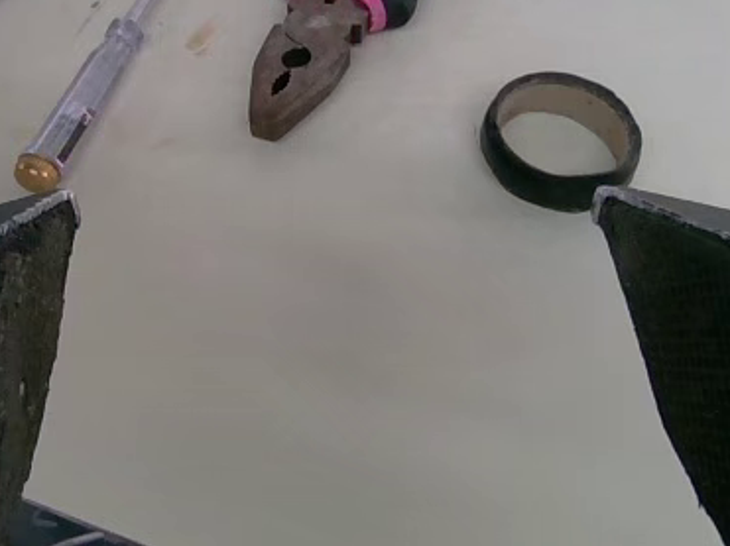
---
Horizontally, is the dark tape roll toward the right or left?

right

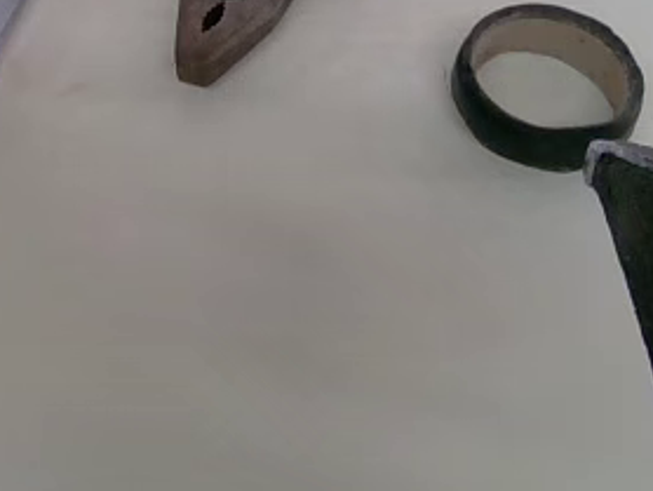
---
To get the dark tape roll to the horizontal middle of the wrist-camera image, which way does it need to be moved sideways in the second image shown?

left

